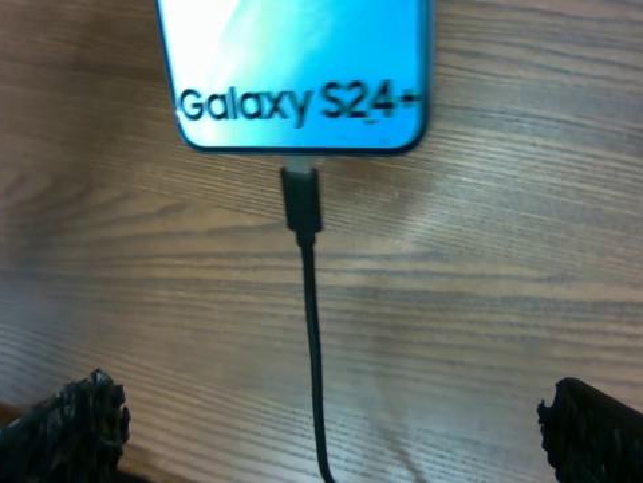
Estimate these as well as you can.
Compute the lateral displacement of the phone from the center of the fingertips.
left by 1.1 centimetres
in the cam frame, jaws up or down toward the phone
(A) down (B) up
(B) up
